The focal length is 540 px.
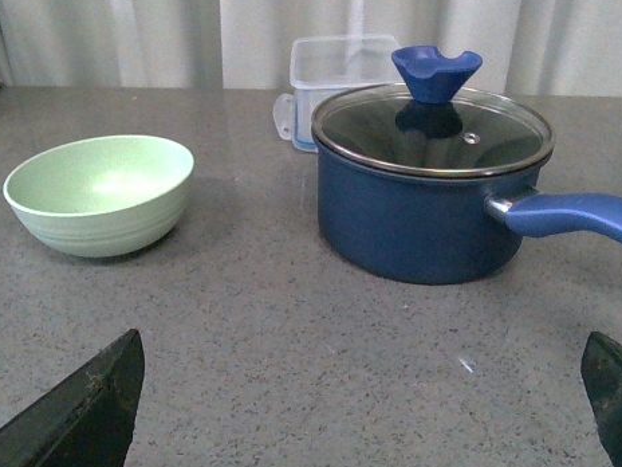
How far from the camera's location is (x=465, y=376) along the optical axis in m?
0.292

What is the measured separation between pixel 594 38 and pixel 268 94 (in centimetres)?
42.6

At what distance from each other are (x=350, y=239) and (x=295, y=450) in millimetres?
154

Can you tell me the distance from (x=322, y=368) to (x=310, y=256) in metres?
0.110

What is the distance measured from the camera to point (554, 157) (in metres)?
0.544

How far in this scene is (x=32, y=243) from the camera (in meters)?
0.406

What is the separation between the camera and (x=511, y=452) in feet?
0.821

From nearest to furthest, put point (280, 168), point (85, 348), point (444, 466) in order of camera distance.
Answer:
1. point (444, 466)
2. point (85, 348)
3. point (280, 168)

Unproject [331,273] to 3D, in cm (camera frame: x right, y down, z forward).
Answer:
(1.4, 2.7, 37.4)

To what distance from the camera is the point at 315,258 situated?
38.9cm

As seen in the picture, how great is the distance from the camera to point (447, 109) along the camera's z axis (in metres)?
0.354

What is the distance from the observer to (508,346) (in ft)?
1.022

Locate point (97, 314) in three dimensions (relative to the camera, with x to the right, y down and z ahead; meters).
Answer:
(-0.135, 0.051, 0.336)

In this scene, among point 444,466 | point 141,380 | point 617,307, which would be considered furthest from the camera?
point 617,307

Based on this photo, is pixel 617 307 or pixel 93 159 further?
pixel 93 159

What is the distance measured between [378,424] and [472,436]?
0.045m

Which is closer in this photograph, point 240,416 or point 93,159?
point 240,416

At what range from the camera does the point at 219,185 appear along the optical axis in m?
0.489

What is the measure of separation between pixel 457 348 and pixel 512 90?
1.729 feet

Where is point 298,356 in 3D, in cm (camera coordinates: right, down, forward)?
(-0.7, 7.0, 30.5)

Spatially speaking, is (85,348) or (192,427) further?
(85,348)

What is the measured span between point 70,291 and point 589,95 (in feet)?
2.240

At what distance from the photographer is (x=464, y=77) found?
0.334 m
